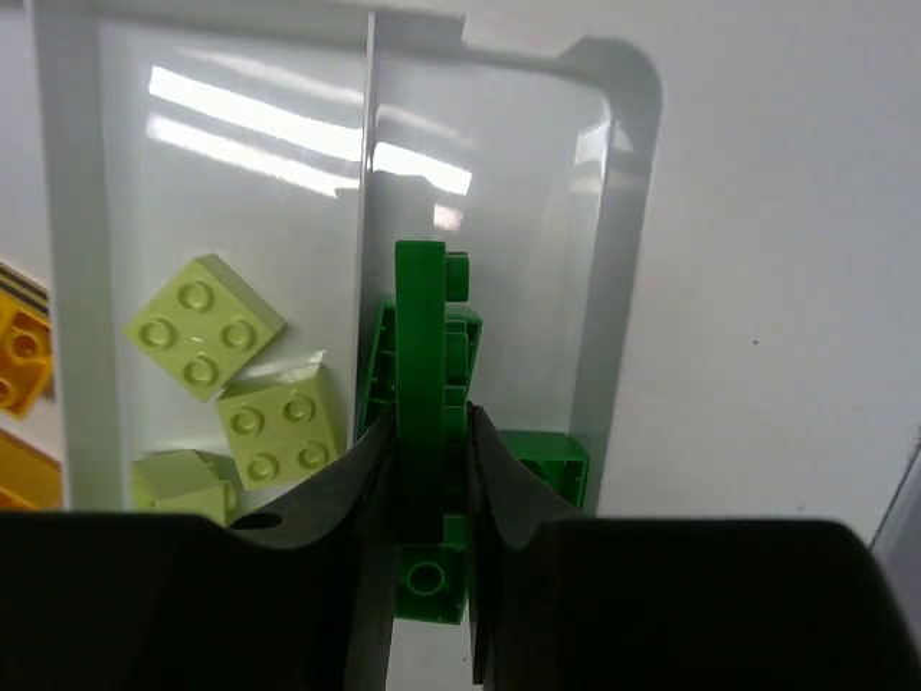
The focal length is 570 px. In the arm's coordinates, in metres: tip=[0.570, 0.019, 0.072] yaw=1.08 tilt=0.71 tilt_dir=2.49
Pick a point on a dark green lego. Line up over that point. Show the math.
Dark green lego: pixel (422, 346)
Going straight down, the gripper lands at: (437, 416)
Offset right in the image: about -0.005 m
Offset up in the image: about 0.024 m
Image right, in the arm's axes = (cos(yaw), sin(yaw)) = (cos(1.08), sin(1.08)) = (0.471, 0.882)
Image up, in the arm's axes = (-sin(yaw), cos(yaw)) = (-0.882, 0.471)
Move = offset right * image right + offset up * image up = -0.005 * (0.471, 0.882) + 0.024 * (-0.882, 0.471) = (-0.024, 0.007) m
Goal = tip + move = (0.570, 0.019) + (-0.024, 0.007) = (0.546, 0.026) m
Distance to move = sqrt((-0.024)^2 + 0.007^2) = 0.025 m
Lined up before moving (within 0.02 m)? 0.025 >= 0.02, so no
